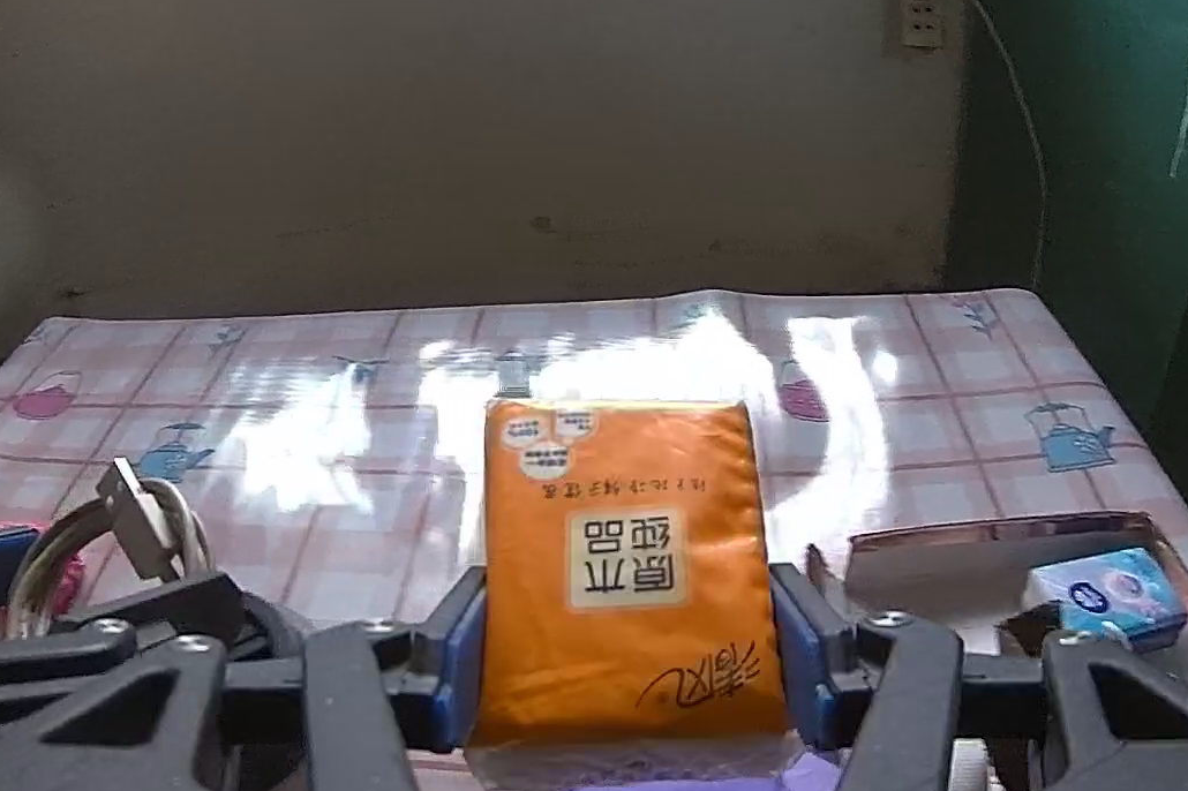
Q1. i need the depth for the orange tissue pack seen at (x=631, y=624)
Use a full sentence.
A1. The z-distance from the camera to the orange tissue pack seen at (x=631, y=624) is 114 millimetres.

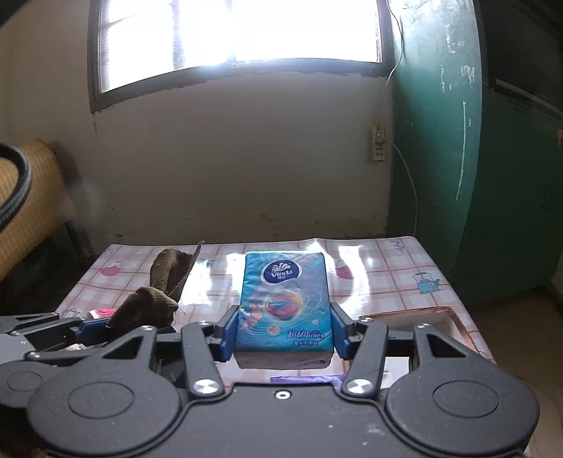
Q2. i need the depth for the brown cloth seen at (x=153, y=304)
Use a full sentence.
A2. The z-distance from the camera to the brown cloth seen at (x=153, y=304) is 153 millimetres.

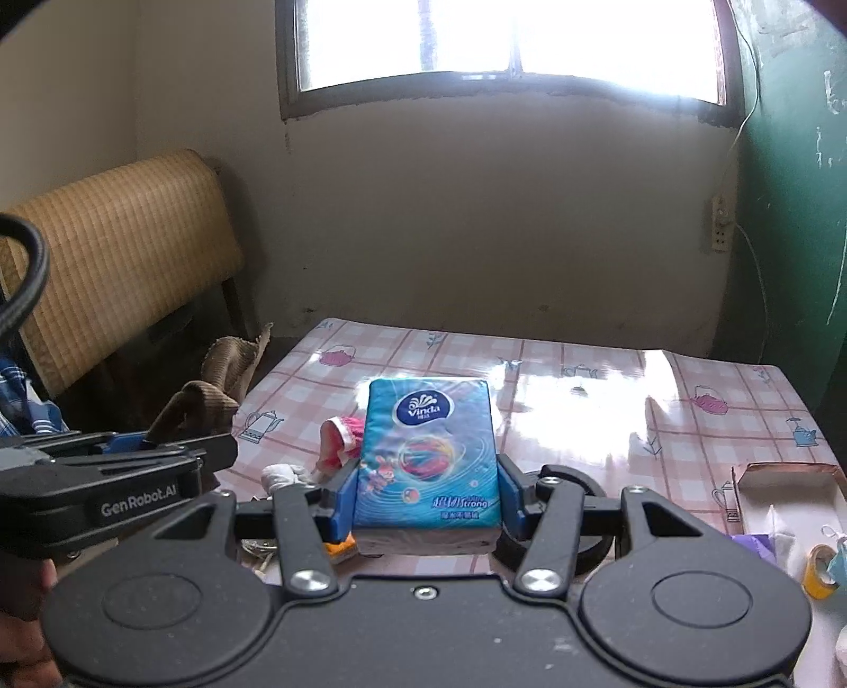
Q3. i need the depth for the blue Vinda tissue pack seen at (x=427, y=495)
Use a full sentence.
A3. The z-distance from the camera to the blue Vinda tissue pack seen at (x=427, y=495) is 112 millimetres.

